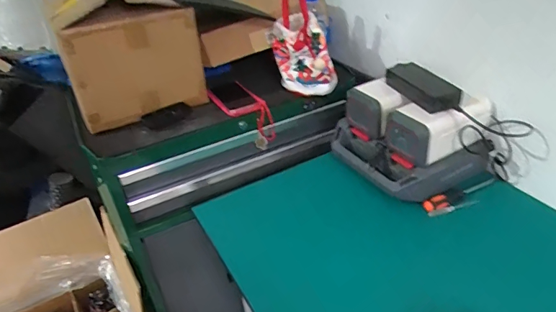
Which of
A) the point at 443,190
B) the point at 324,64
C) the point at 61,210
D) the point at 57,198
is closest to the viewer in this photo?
the point at 443,190

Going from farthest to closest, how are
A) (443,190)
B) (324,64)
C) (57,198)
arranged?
(57,198), (324,64), (443,190)

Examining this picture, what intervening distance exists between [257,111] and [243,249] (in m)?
0.341

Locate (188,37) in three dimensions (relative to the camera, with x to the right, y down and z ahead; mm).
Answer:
(-190, -253, 900)

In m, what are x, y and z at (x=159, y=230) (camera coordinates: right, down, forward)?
(-0.281, 0.177, 1.005)

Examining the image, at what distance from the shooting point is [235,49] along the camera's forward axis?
111.9cm

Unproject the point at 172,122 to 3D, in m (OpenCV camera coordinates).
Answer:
(-0.236, -0.075, 0.950)

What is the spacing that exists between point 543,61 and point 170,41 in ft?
3.333

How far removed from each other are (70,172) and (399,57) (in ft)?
3.497

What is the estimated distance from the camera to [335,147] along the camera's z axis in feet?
3.290

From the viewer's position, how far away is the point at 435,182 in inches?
33.24

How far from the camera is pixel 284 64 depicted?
105.3cm

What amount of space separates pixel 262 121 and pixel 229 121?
0.264 ft

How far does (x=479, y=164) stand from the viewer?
0.896 metres

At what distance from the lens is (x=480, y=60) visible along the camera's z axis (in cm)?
122.0

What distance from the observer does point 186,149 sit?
36.66 inches

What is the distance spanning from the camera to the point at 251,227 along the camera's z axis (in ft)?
3.376

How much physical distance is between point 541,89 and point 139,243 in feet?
3.835

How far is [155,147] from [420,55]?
0.783 meters

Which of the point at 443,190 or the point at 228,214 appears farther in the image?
the point at 228,214

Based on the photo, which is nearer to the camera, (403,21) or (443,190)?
(443,190)

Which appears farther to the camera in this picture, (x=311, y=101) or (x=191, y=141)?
(x=311, y=101)

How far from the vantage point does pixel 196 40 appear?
0.929 m
